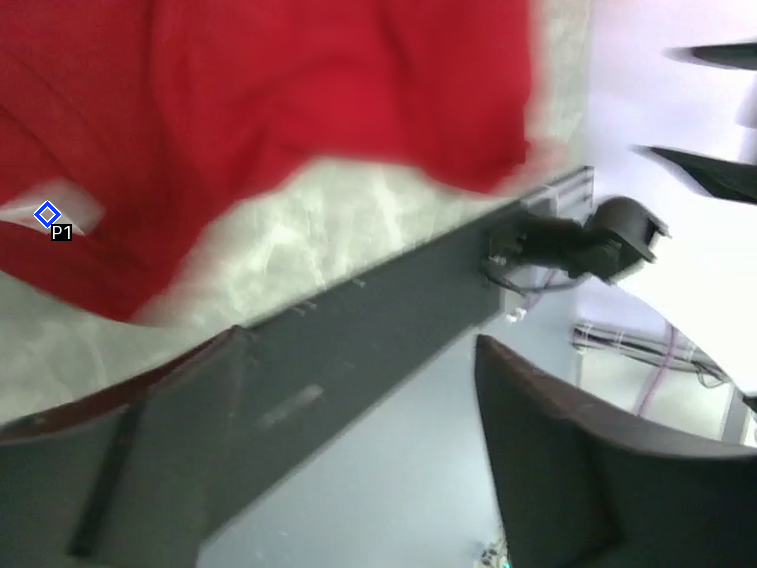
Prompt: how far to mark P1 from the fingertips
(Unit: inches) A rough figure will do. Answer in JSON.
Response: {"estimate_in": 6}

